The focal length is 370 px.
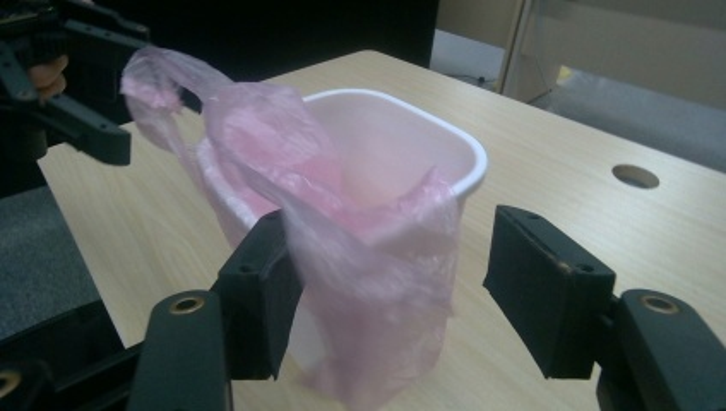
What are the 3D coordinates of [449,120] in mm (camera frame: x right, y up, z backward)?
(128, 125, -539)

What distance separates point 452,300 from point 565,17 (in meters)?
1.656

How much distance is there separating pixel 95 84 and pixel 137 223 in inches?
6.71

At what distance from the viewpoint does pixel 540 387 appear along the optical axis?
10.05 inches

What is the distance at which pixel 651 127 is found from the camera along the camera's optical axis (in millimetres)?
1924

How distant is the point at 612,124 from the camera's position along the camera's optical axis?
1942mm

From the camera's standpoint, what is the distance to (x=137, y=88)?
0.202 m

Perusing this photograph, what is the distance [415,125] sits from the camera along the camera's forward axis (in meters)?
0.225

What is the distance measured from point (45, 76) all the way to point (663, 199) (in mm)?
567

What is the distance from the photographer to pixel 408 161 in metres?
0.239

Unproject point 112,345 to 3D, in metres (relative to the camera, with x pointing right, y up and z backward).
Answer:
(-0.259, -0.144, -0.383)

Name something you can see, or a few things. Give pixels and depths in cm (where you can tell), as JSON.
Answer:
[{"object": "bin", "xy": [411, 136], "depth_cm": 23.0}, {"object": "bag", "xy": [377, 257]}]

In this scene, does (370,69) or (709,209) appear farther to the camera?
(370,69)

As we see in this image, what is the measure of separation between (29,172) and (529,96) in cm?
229.4

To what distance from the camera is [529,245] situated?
0.082m

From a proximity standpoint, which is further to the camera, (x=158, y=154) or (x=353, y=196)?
(x=158, y=154)

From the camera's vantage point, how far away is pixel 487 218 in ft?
1.260

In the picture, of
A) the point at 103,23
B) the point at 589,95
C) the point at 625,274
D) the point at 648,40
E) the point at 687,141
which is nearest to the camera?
the point at 103,23
